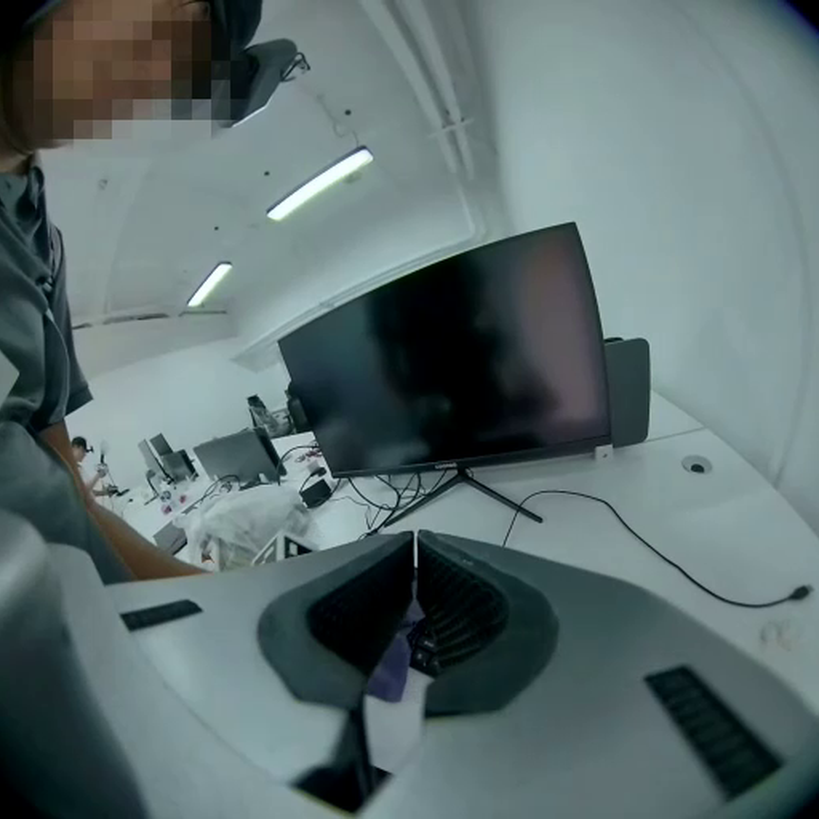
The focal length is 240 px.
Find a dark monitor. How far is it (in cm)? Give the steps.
Pixel: (451, 360)
Edges: (425, 269), (472, 463)
Size in the image = sqrt((472 - 425)^2 + (463 - 269)^2) = 200 px
Physical size: about 35.4 cm
Depth = focal length * physical size / size in the image = 240 * 35.4 / 200 = 42.5 cm
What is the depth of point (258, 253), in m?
2.86
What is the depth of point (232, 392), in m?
3.50
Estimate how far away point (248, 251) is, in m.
2.71
